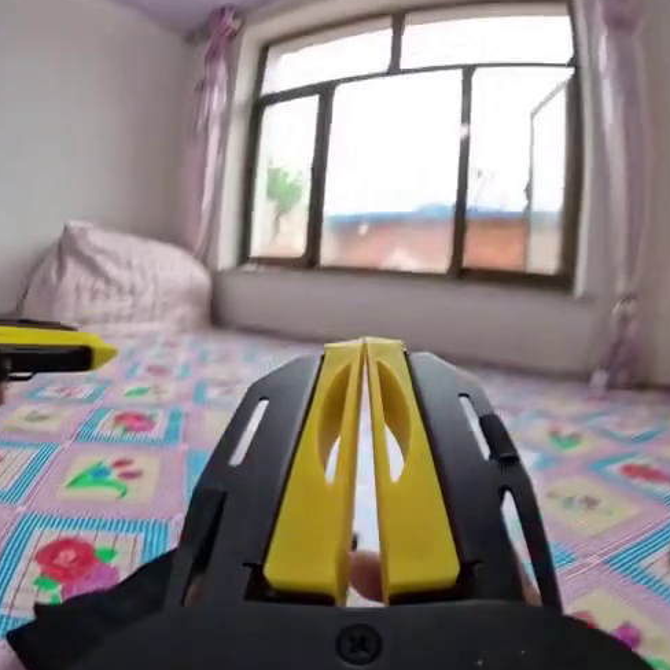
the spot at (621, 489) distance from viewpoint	75.7 centimetres
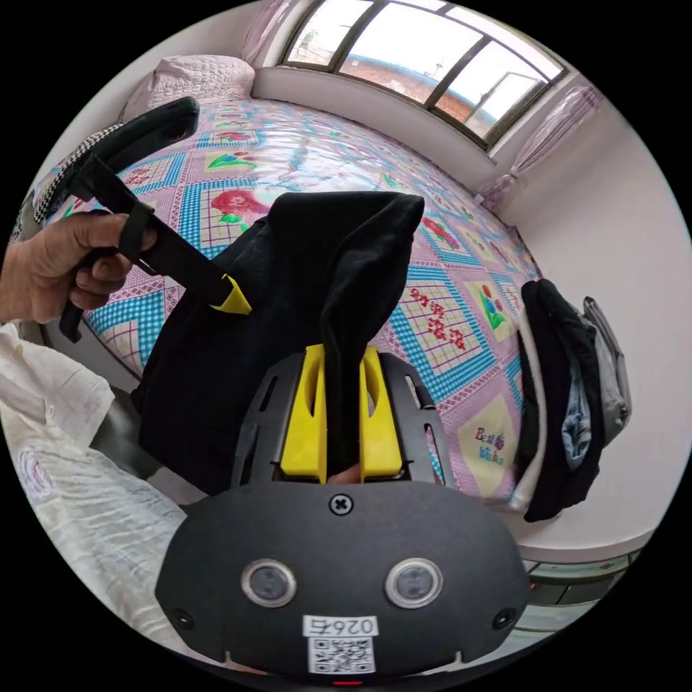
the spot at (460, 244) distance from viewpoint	60.7 centimetres
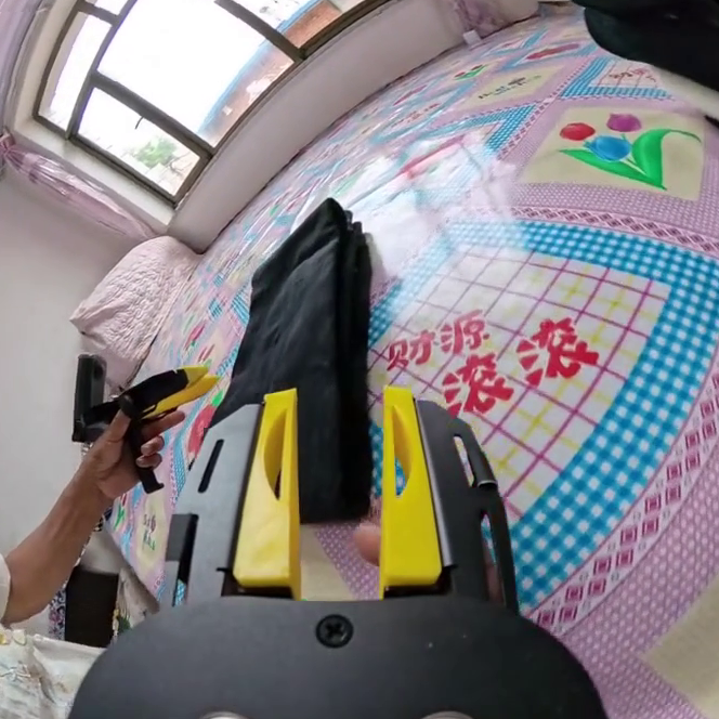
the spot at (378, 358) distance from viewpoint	28.1 centimetres
